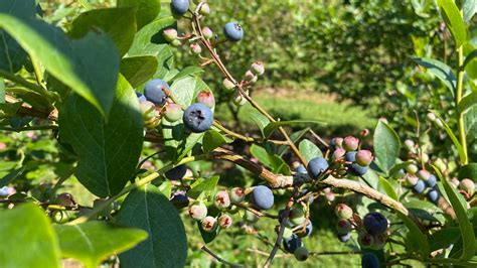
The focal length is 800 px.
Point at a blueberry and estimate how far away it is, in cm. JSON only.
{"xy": [198, 118], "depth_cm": 39.8}
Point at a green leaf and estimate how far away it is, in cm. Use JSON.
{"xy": [104, 140], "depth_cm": 37.3}
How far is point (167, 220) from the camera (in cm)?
37.6
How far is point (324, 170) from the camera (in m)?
0.45
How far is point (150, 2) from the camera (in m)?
0.39
